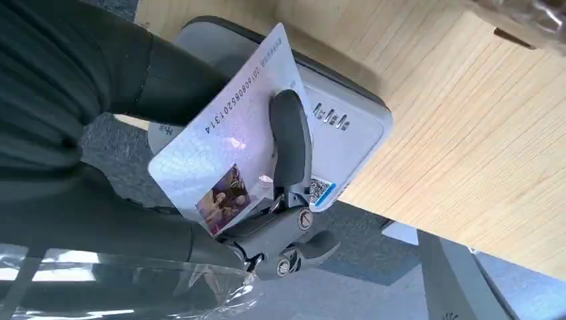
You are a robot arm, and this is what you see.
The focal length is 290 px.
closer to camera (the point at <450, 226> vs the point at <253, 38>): the point at <253, 38>
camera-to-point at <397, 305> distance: 209cm
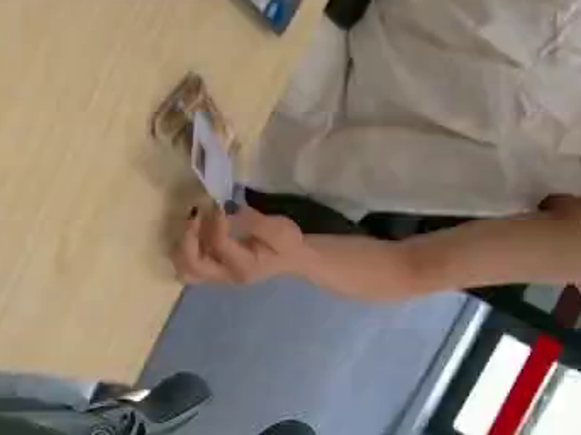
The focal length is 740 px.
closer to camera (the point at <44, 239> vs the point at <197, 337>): the point at <44, 239>
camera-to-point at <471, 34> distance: 87cm
